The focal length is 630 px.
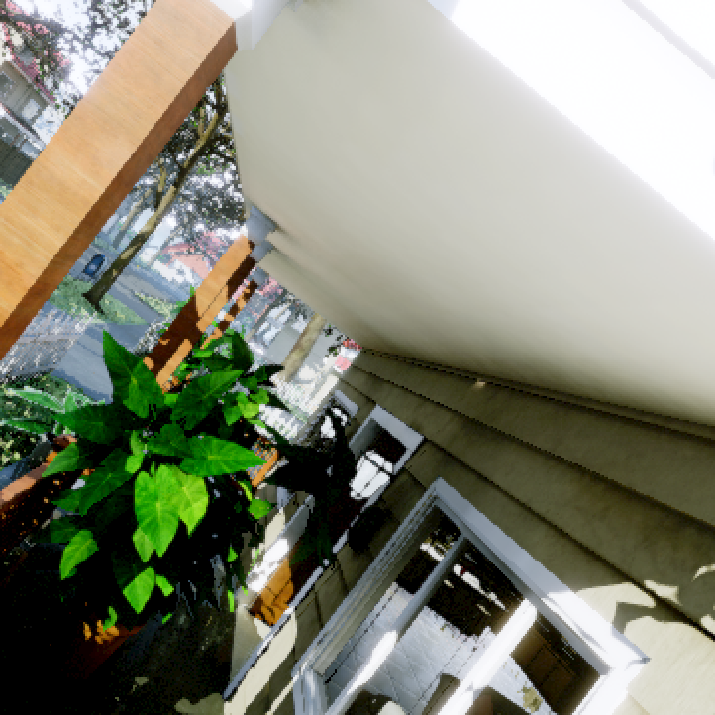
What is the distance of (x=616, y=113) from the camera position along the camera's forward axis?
3.74ft

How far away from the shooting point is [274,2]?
1.21m

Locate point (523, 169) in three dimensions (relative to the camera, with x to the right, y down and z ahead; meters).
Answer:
(0.35, -0.40, 1.39)

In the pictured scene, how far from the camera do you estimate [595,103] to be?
1.13 metres

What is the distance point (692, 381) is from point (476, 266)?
0.74m

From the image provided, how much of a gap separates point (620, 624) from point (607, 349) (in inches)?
32.3

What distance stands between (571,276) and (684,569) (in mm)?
874

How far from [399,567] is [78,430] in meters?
1.90

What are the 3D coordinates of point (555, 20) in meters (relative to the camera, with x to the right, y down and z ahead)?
(0.33, -0.58, 1.12)

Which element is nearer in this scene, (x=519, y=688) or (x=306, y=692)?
(x=306, y=692)

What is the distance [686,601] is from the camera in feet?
5.78

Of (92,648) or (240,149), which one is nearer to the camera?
(240,149)

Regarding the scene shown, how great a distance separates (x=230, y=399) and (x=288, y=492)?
1914mm

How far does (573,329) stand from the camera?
7.05ft

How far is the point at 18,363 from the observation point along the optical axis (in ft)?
25.8

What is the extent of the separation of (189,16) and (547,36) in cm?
63

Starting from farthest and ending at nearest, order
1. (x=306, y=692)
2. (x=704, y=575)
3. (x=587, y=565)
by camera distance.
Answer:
(x=306, y=692), (x=587, y=565), (x=704, y=575)

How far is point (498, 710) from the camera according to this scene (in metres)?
5.47

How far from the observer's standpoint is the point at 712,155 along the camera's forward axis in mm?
1170

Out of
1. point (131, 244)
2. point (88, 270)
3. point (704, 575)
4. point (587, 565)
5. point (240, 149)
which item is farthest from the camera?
point (88, 270)

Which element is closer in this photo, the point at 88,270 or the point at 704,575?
the point at 704,575

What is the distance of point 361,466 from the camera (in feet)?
13.1

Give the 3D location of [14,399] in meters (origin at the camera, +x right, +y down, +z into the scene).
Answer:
(-4.37, 0.53, 7.72)
